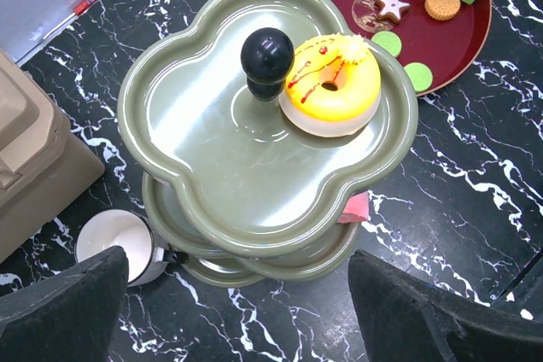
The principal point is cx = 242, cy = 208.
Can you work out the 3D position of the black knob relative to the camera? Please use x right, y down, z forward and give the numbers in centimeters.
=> (1.2, -7.9, 18.9)
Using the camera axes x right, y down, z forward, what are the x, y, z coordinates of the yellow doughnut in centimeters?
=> (5.8, -8.3, 24.2)
